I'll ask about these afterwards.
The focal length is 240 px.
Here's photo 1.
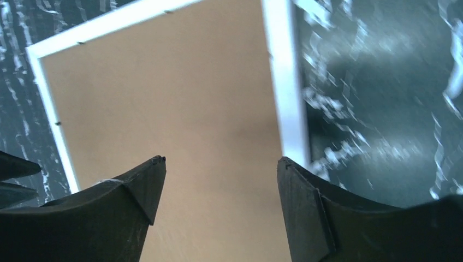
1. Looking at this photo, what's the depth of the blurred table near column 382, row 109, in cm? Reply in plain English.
Somewhere near 18.6 centimetres.
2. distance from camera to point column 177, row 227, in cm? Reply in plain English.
Depth: 28.2 centimetres.
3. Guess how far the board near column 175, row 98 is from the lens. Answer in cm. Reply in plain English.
Roughly 24.1 centimetres from the viewpoint.
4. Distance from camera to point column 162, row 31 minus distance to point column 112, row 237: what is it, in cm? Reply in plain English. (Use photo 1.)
Looks like 14.6 centimetres.
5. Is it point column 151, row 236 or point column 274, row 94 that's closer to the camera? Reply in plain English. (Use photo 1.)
It looks like point column 274, row 94 is nearer.
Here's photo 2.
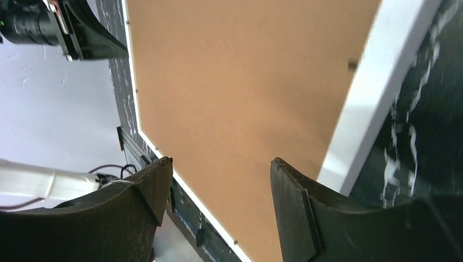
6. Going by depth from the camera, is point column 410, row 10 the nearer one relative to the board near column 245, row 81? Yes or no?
Yes.
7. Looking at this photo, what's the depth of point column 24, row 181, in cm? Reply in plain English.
The depth is 44.1 centimetres.
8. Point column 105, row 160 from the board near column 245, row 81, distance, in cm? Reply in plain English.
roughly 76.6 centimetres
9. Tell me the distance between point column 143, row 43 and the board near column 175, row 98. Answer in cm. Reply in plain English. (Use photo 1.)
It's about 6.6 centimetres.
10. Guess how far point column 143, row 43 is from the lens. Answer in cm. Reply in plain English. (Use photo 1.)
24.1 centimetres, roughly.
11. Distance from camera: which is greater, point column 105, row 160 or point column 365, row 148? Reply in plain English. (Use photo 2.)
That would be point column 105, row 160.
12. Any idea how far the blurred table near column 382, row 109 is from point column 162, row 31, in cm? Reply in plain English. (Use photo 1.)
20.8 centimetres or so.
